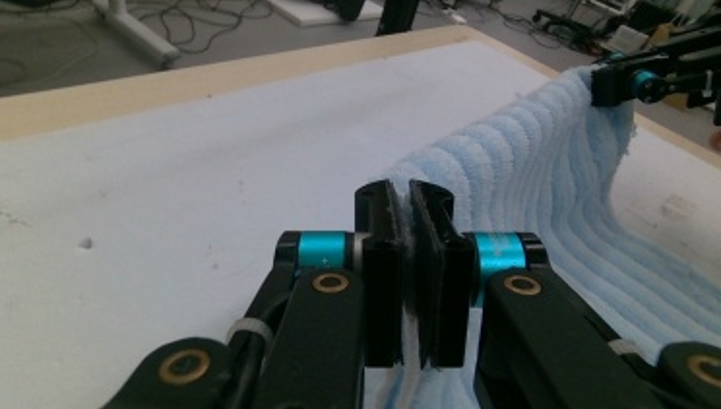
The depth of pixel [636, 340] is 9 in.
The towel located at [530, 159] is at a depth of 8 in.
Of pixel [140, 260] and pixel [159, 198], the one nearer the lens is pixel [140, 260].
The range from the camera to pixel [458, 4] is 122 in.
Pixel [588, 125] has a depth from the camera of 10 in.
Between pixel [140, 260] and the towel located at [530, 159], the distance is 8 in.
